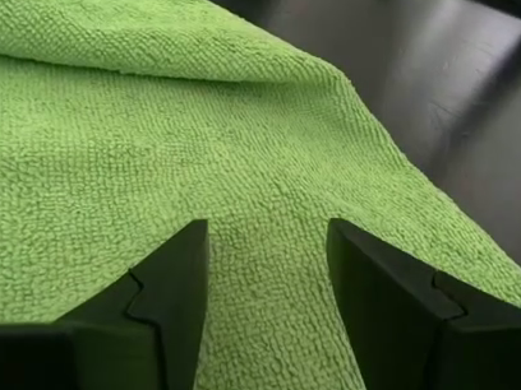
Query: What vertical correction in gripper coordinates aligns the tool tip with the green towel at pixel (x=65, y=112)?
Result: 2.3 centimetres up
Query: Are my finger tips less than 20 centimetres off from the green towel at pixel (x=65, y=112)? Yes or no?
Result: yes
